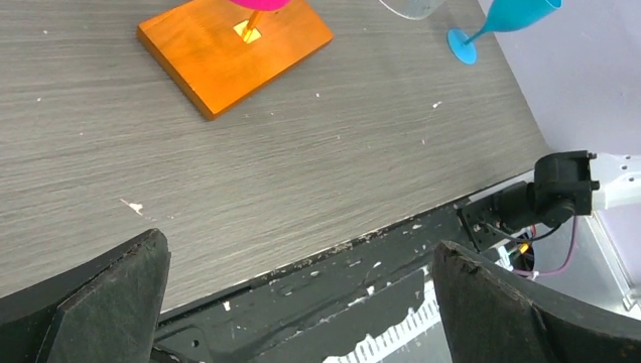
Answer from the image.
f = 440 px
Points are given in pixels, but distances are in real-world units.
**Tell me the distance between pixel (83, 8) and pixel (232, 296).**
About 32.8 cm.

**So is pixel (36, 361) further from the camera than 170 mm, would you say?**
Nope.

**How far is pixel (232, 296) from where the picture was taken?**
About 41.8 cm.

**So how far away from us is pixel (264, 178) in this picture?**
About 48.5 cm.

